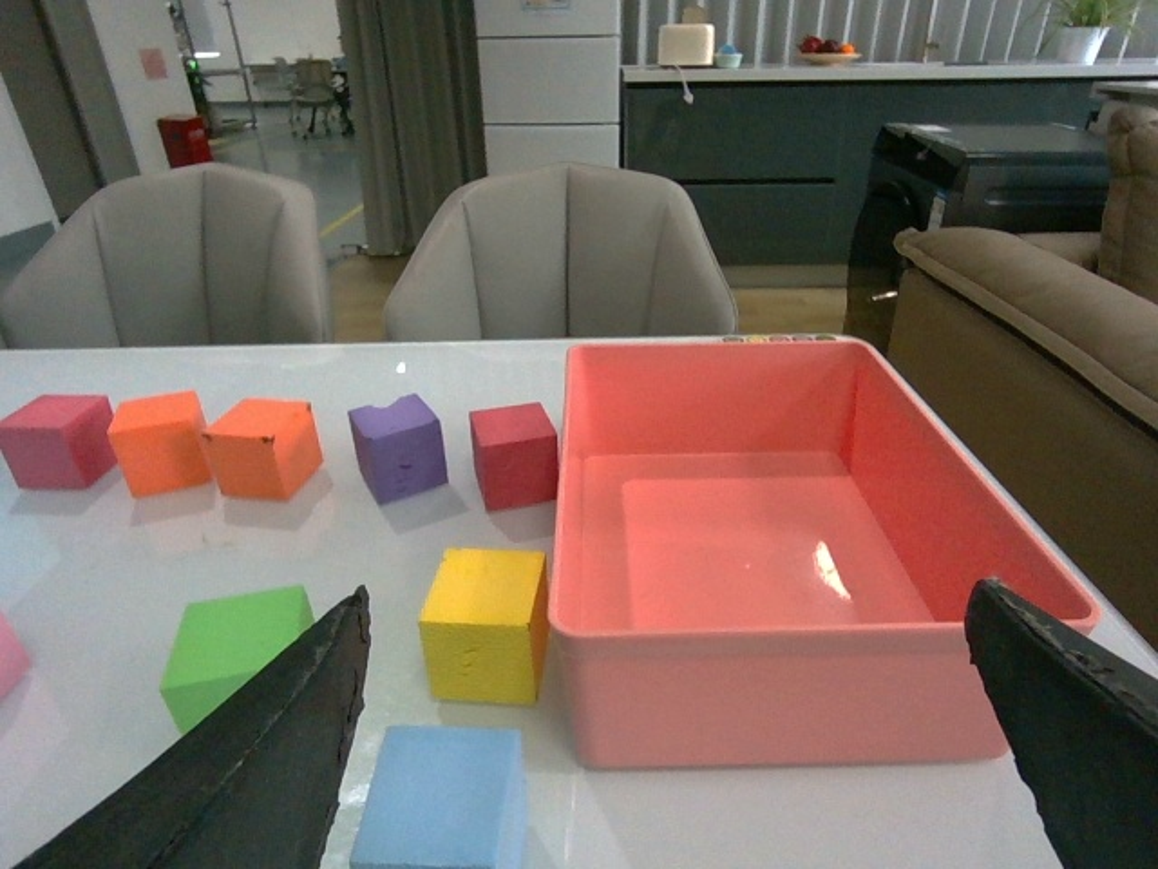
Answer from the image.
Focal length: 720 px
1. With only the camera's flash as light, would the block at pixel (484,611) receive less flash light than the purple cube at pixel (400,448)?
No.
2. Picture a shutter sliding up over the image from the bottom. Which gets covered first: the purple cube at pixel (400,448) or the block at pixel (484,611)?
The block.
